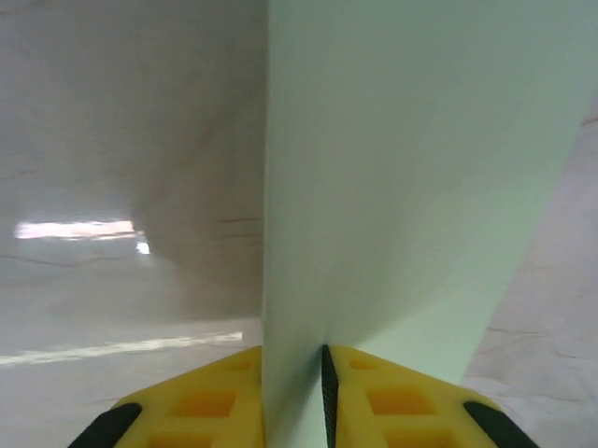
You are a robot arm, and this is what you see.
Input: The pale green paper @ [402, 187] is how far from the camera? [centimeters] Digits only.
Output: 9.4
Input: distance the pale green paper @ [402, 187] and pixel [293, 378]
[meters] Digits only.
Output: 0.055
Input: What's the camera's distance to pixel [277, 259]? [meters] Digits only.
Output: 0.096
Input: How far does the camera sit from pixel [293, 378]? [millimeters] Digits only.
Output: 90
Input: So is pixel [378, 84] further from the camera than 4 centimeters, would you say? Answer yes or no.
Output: yes
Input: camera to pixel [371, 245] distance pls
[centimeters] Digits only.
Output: 10.1
